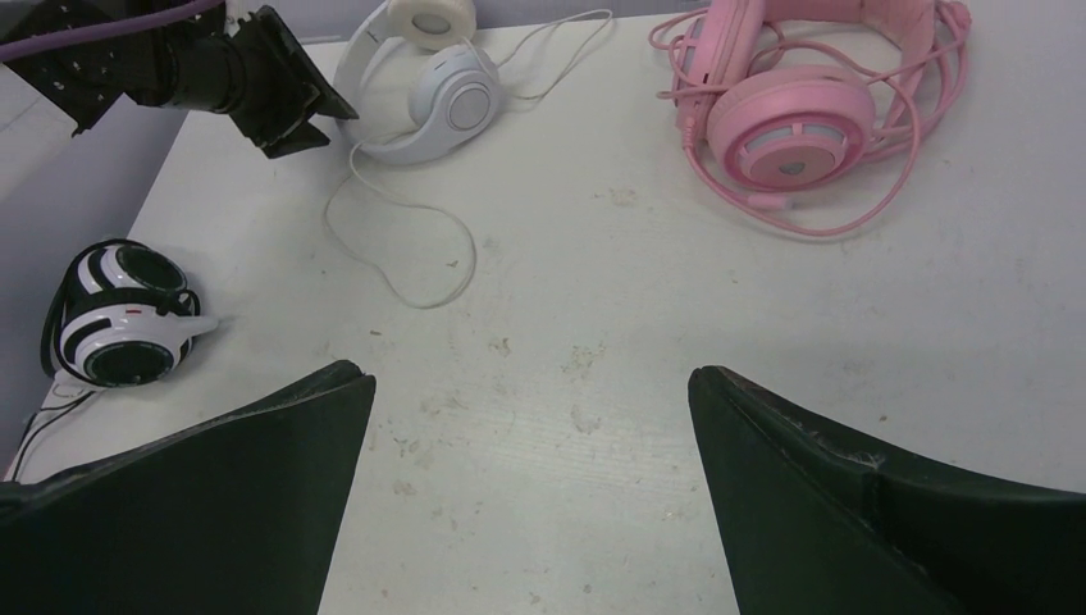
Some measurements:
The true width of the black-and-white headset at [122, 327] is 124 mm.
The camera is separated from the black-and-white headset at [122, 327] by 477 mm.
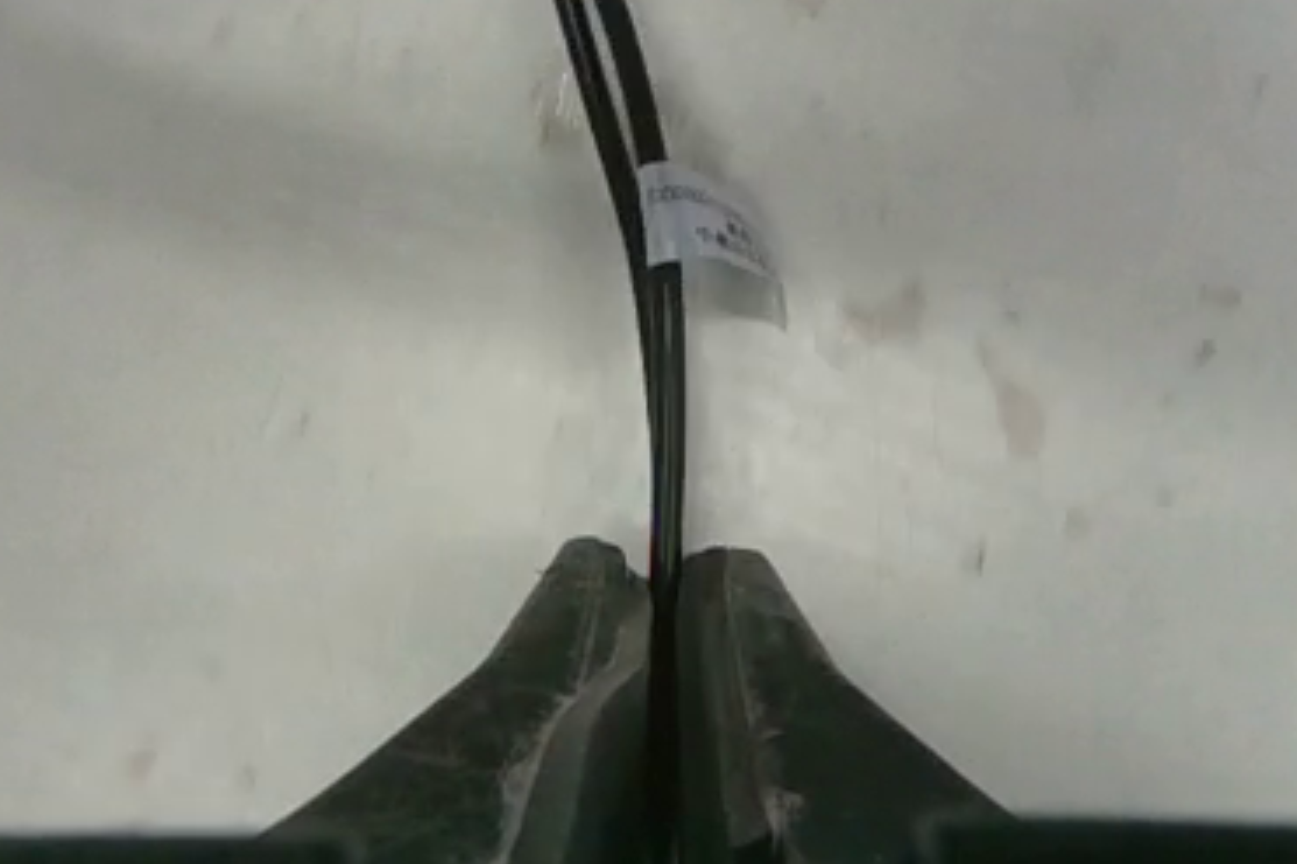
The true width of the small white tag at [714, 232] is 13 mm.
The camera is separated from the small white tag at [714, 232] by 158 mm.
